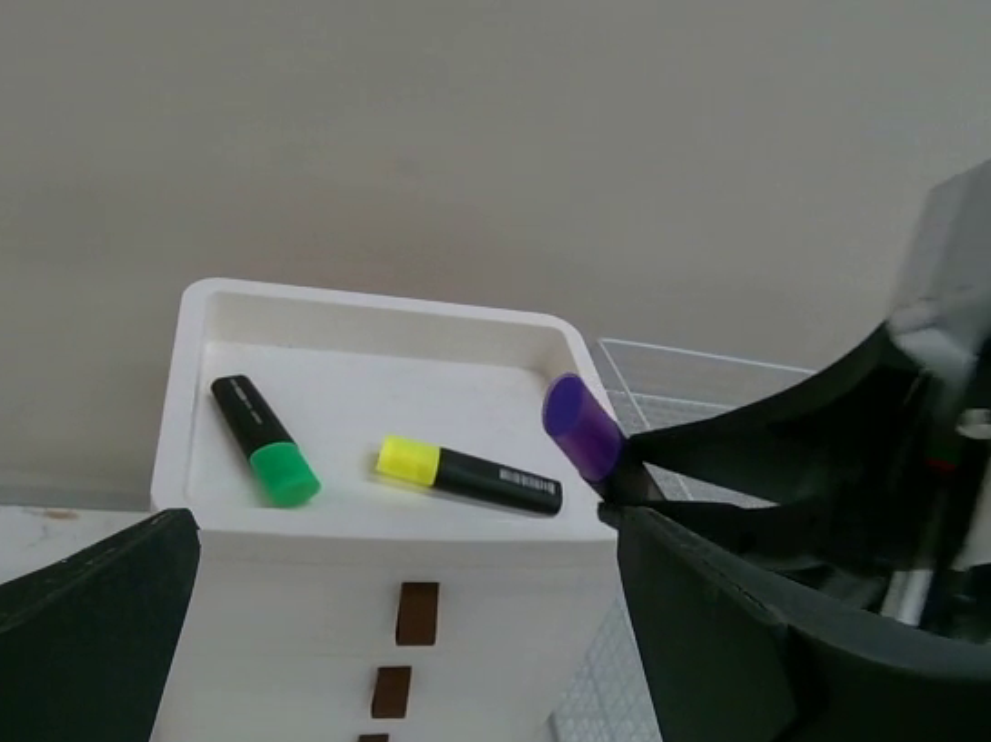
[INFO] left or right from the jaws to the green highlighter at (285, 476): left
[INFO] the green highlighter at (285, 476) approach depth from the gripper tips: 13 cm
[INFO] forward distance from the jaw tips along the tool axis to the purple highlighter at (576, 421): 7 cm
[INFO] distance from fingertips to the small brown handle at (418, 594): 23 cm
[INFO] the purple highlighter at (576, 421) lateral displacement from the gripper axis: 5 cm to the right
